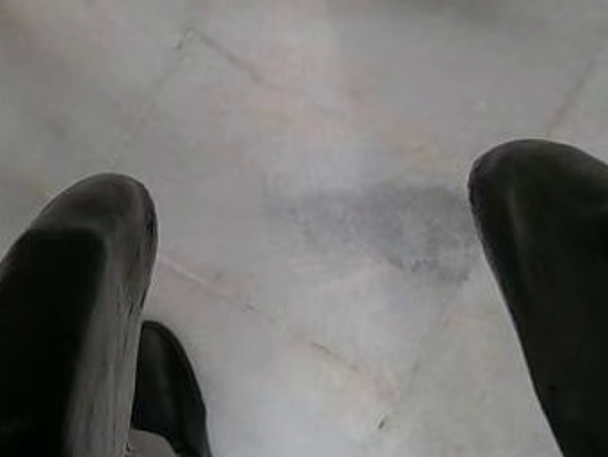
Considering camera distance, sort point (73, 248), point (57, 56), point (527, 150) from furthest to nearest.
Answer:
point (57, 56)
point (527, 150)
point (73, 248)

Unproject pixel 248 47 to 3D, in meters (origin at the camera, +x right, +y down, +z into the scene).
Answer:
(-0.050, -0.163, 0.636)

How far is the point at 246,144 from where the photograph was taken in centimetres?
63.9

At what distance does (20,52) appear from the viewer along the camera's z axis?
24.21 inches

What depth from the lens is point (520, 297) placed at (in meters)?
0.093

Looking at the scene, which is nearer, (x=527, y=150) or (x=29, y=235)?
(x=29, y=235)

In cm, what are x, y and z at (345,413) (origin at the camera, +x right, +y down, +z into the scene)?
(3.5, 16.4, 66.2)

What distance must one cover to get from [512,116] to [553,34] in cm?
8.4

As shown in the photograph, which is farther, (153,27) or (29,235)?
(153,27)

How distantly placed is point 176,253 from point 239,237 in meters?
0.058

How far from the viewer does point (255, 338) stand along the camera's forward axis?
65.1 cm

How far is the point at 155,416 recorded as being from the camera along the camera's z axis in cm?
61.6

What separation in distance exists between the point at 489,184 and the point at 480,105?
1.939ft

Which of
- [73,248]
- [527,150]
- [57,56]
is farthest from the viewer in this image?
[57,56]

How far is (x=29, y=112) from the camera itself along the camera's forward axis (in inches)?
24.34

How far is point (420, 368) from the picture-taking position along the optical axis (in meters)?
0.667

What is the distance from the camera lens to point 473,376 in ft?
2.203

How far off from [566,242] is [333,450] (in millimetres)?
613

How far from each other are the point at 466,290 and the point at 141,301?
0.600 metres

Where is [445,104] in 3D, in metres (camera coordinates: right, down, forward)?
(0.125, -0.113, 0.662)

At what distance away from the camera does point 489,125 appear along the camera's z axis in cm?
66.8

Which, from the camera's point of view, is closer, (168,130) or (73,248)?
(73,248)

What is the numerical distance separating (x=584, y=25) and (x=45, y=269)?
27.34 inches
